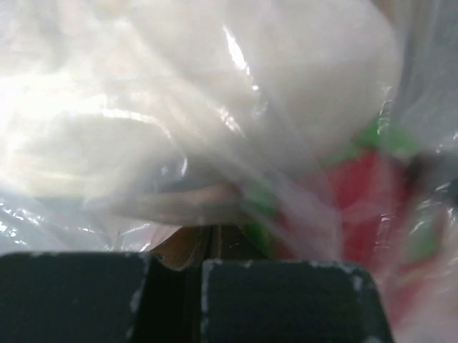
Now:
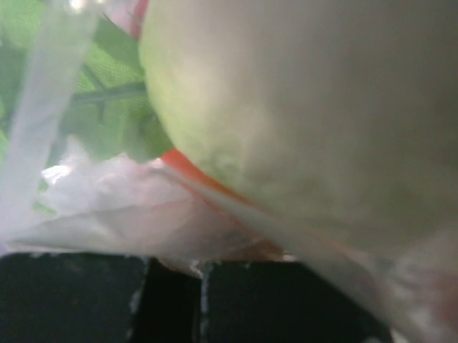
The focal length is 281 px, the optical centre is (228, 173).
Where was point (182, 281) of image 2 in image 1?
on the gripper
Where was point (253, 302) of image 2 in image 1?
on the gripper
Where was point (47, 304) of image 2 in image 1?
on the gripper
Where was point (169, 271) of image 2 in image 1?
on the gripper
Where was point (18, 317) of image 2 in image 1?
on the gripper
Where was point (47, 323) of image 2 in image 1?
on the gripper
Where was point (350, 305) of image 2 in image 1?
on the gripper
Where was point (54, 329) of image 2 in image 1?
on the gripper
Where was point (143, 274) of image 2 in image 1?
on the gripper
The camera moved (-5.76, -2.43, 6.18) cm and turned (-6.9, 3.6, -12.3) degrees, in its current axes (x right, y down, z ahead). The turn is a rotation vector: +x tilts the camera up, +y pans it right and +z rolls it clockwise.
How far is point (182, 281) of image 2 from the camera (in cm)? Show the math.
In image 1: it moves with the camera, so can't triangulate
Depth ≈ 4.6 cm
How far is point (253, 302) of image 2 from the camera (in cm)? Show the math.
In image 1: it moves with the camera, so can't triangulate
Depth ≈ 3.0 cm
